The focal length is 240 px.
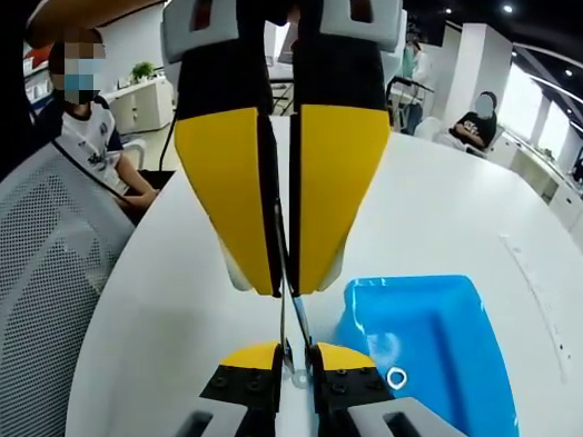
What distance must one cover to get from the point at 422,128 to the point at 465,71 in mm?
2551

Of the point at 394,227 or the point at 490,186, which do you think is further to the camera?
the point at 490,186

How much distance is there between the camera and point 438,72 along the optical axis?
2849mm

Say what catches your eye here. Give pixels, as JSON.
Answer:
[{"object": "thin metal tweezers", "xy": [286, 289]}]

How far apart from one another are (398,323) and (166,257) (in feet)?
0.777

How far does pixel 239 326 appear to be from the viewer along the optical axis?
17.3 centimetres

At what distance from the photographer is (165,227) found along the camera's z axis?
0.256 meters

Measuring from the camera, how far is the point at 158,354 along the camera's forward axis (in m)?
0.143

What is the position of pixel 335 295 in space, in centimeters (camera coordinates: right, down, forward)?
(4.0, 6.9, 20.3)

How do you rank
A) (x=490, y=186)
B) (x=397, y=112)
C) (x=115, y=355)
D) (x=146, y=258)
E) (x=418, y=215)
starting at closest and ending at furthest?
1. (x=115, y=355)
2. (x=146, y=258)
3. (x=418, y=215)
4. (x=490, y=186)
5. (x=397, y=112)

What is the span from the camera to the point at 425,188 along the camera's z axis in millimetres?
380

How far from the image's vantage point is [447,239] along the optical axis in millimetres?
275

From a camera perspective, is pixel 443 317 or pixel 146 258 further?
pixel 146 258

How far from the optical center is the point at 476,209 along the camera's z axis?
0.351m

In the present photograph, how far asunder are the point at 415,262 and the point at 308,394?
0.602ft

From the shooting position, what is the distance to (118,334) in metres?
0.147

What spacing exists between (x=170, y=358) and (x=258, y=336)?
0.075 metres

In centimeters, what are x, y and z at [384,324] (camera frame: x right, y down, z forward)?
(8.0, 9.0, 17.6)
